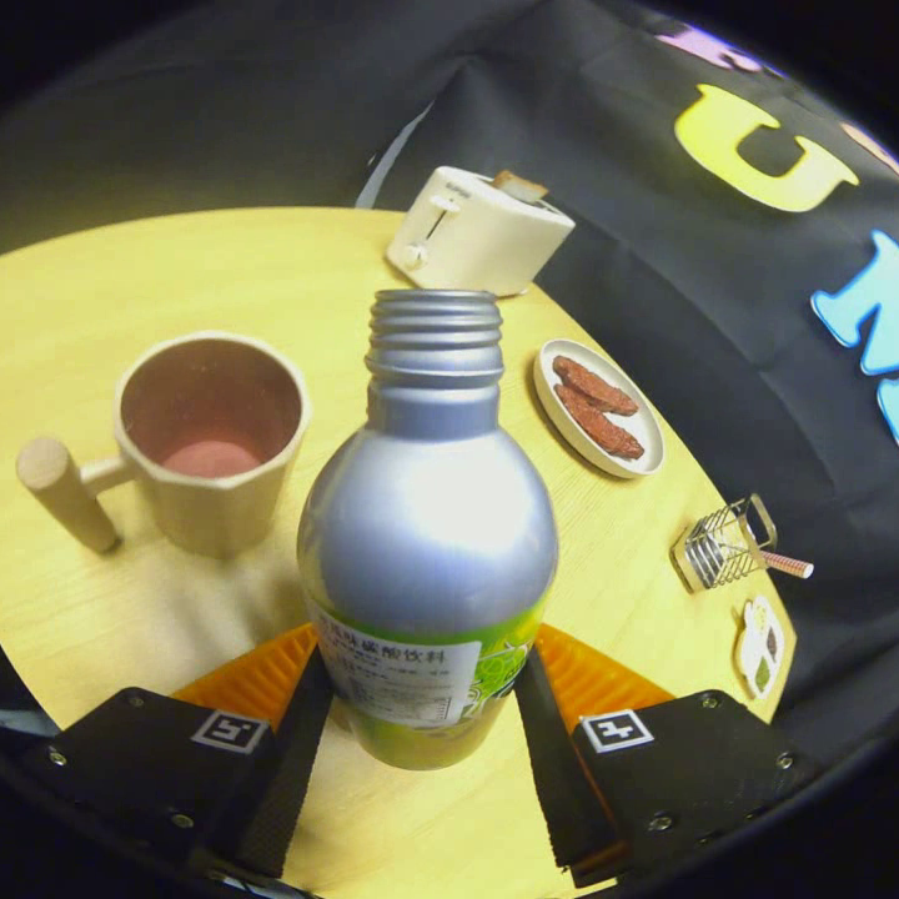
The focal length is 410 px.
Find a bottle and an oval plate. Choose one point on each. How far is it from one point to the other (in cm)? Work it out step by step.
Bottle: at (428, 538), depth: about 7.5 cm
Oval plate: at (639, 422), depth: about 47.7 cm
Gap in the image plane: about 28.8 cm
Depth gap = 47.7 - 7.5 = 40.2 cm
Distance = sqrt(gap in the image plane^2 + depth gap^2) = sqrt(28.8^2 + 40.2^2) = 49.5 cm
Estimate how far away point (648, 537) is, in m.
0.381
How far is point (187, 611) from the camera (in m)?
0.202
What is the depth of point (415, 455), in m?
0.080
